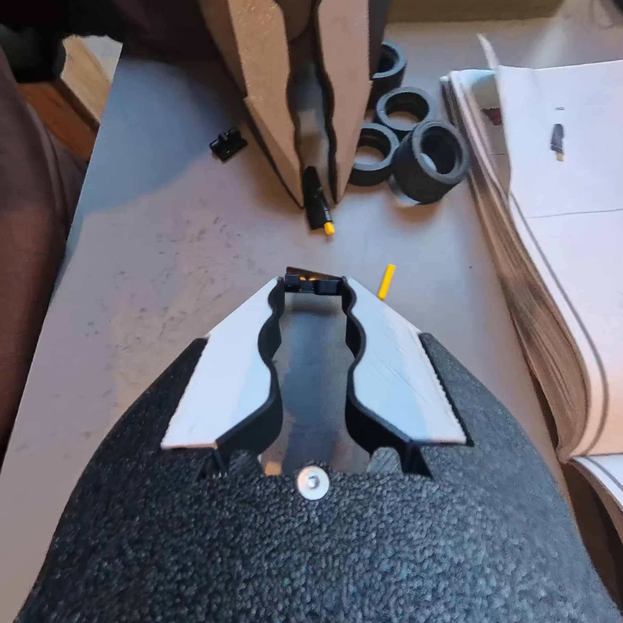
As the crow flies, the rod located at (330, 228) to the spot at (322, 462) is 13.3 cm.
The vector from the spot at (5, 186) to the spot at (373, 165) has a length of 22.0 cm.
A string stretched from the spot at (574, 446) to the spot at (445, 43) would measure 30.3 cm.
